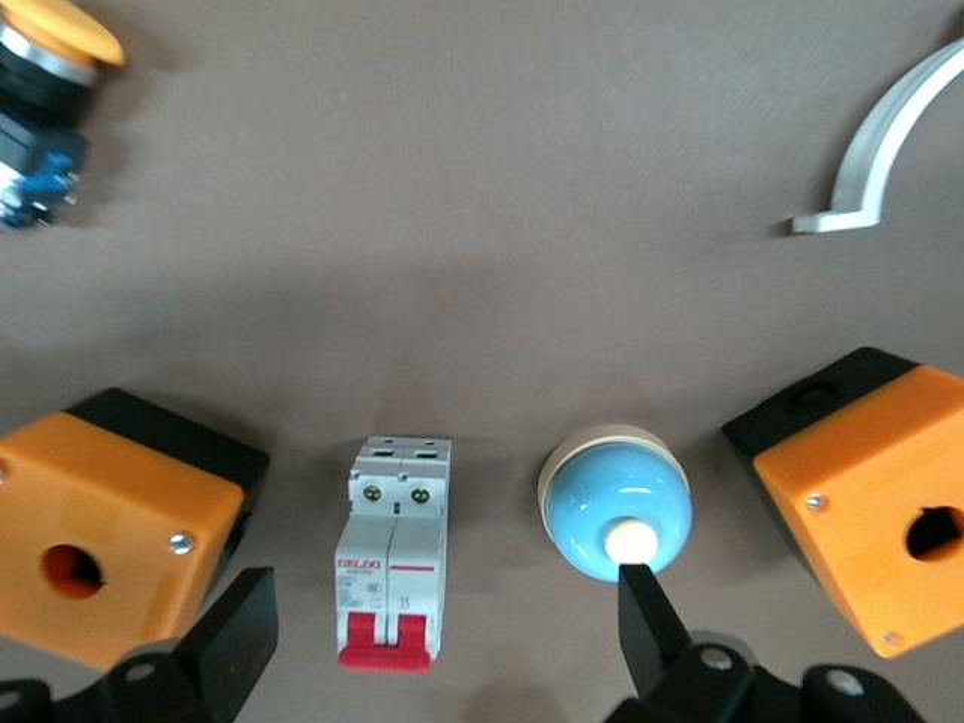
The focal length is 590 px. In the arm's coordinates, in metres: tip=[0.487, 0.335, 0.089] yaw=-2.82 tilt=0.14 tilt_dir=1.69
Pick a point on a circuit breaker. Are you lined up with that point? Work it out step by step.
Circuit breaker: pixel (392, 546)
Where the gripper would land: (464, 445)
Offset right in the image ≈ -0.022 m
Offset up in the image ≈ -0.012 m
Image right, in the arm's axes = (cos(yaw), sin(yaw)) = (cos(-2.82), sin(-2.82)) = (-0.949, -0.316)
Image up, in the arm's axes = (-sin(yaw), cos(yaw)) = (0.316, -0.949)
Move = offset right · image right + offset up · image up = -0.022 · (-0.949, -0.316) + (-0.012) · (0.316, -0.949) = (0.017, 0.018) m
New position = tip + move = (0.487, 0.335) + (0.017, 0.018) = (0.504, 0.353) m
Distance to move = √(0.017² + 0.018²) = 0.025 m
Lined up (within 0.02 m)? 0.025 ≥ 0.02, so no
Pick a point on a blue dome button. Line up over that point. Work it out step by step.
Blue dome button: pixel (616, 503)
Where the gripper would land: (464, 445)
Offset right in the image ≈ 0.059 m
Offset up in the image ≈ -0.008 m
Image right, in the arm's axes = (cos(yaw), sin(yaw)) = (cos(-2.82), sin(-2.82)) = (-0.949, -0.316)
Image up, in the arm's axes = (-sin(yaw), cos(yaw)) = (0.316, -0.949)
Move = offset right · image right + offset up · image up = 0.059 · (-0.949, -0.316) + (-0.008) · (0.316, -0.949) = (-0.059, -0.011) m
New position = tip + move = (0.487, 0.335) + (-0.059, -0.011) = (0.428, 0.324) m
Distance to move = √((-0.059)² + (-0.011)²) = 0.060 m
Lined up before moving (within 0.02 m)? 0.060 ≥ 0.02, so no
